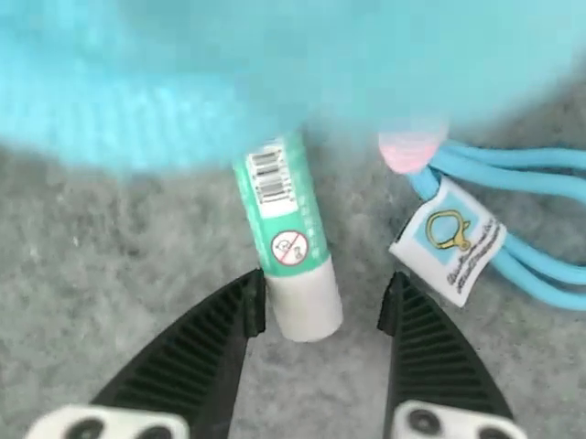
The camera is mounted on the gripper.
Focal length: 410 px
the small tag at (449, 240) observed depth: 12.6cm
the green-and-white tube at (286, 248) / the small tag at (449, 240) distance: 5.0cm
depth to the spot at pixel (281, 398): 14.5cm
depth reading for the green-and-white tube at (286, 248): 11.7cm
